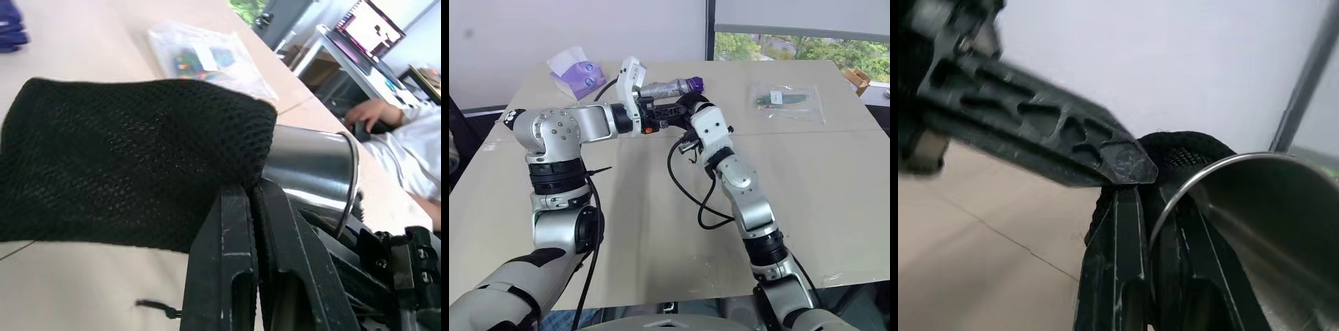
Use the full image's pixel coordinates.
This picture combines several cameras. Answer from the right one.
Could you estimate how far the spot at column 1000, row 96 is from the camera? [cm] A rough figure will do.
8 centimetres
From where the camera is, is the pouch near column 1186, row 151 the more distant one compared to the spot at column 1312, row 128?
No
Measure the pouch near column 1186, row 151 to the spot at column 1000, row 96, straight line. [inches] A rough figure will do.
3 inches
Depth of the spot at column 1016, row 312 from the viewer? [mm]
207 millimetres
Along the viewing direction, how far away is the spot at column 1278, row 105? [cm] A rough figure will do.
60 centimetres
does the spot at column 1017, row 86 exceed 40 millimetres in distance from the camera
Yes
